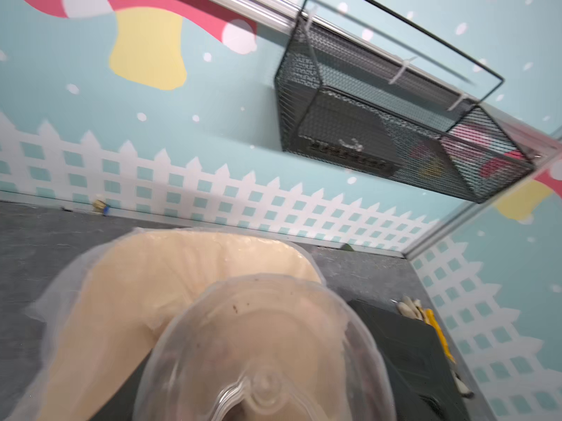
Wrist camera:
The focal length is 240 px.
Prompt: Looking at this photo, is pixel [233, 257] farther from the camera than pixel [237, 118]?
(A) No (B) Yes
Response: A

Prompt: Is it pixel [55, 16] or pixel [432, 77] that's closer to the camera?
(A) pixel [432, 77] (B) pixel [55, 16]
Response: B

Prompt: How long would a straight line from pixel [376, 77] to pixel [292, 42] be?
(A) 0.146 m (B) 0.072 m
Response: A

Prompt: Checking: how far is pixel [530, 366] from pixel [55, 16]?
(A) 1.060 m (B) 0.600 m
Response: A

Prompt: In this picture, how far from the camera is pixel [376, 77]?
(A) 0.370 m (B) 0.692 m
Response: A

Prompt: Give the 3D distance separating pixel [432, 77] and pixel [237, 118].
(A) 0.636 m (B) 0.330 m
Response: B

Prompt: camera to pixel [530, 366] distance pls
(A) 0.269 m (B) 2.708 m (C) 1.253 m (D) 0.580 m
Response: D

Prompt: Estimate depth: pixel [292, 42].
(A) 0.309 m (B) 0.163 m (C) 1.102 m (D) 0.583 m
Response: A

